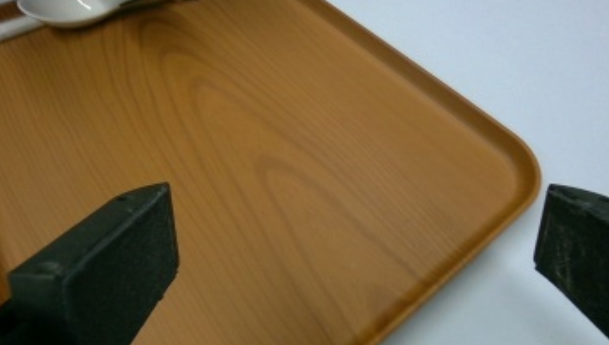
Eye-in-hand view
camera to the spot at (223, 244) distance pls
19.2cm
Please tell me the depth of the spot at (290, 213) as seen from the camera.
20.0cm
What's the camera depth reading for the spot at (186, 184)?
21.5cm
